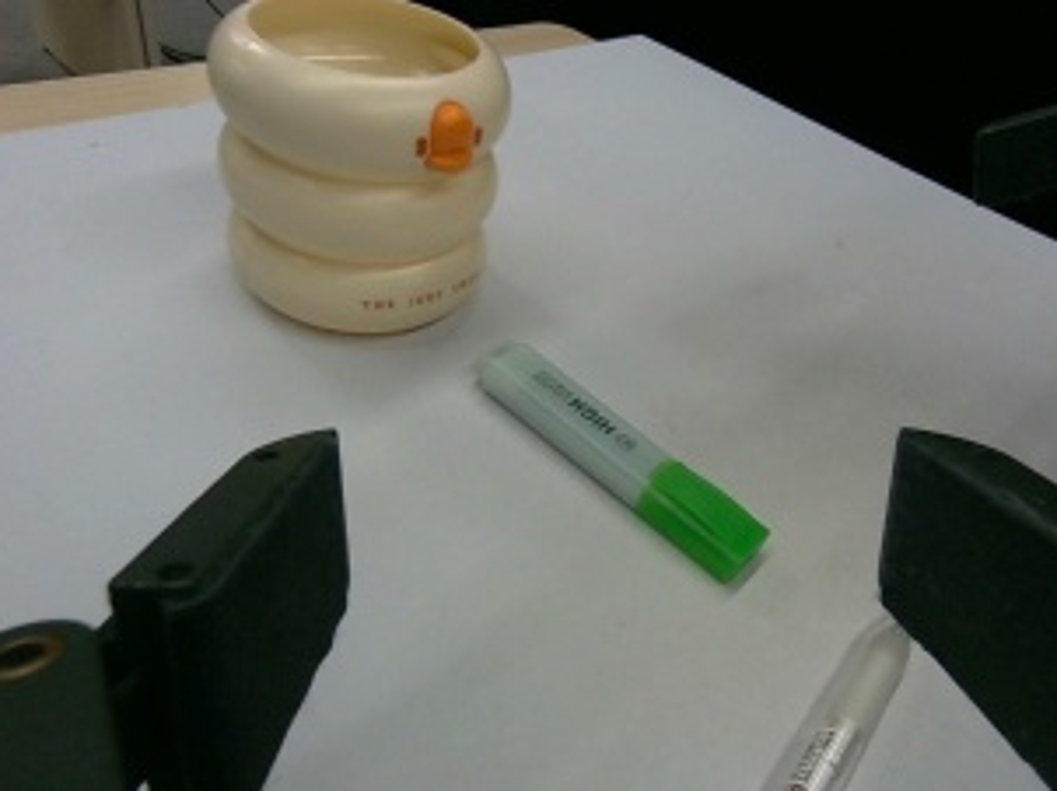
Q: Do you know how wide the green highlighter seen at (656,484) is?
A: 0.021 metres.
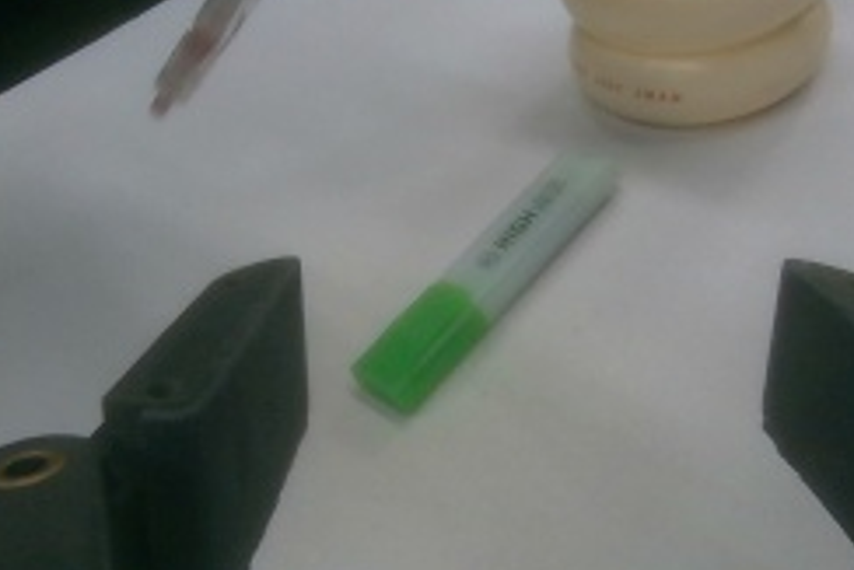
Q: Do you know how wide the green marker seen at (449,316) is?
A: 0.022 metres.
